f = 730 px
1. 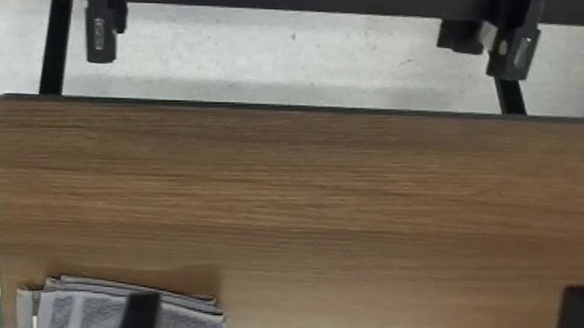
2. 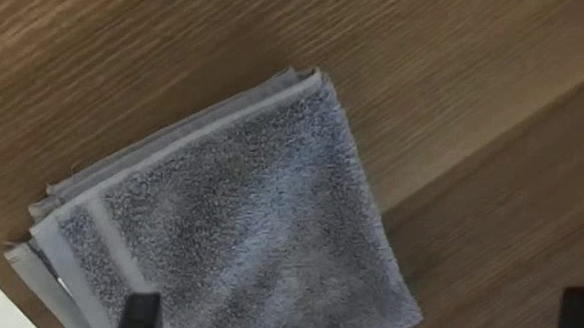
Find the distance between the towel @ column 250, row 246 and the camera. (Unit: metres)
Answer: Around 0.383 m
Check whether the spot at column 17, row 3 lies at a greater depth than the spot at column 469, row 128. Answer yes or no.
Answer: No
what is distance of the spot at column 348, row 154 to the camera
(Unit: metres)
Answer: Around 0.372 m
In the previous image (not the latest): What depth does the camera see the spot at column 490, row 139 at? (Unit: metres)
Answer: Around 0.622 m
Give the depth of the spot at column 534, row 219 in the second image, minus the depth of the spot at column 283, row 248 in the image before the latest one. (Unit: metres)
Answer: -0.191 m
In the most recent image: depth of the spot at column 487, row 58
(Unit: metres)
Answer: Around 0.407 m
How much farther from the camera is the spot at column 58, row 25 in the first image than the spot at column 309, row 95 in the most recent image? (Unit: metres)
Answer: 0.840 m
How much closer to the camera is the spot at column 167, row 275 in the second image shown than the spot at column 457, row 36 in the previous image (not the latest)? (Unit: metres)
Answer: 0.209 m
